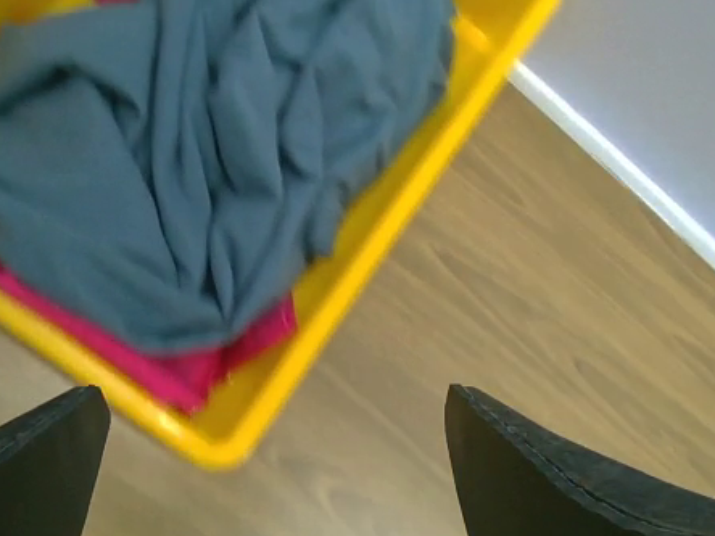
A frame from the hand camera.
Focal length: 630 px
**Question:** How far forward until the jaws are level with the cloth at (168, 148)? (Unit: cm)
**Answer:** 17.9

**Question:** Where does the cloth at (168, 148) sit laterally compared with the fingertips? (Unit: cm) Count right as positive.
**Answer:** -5.7

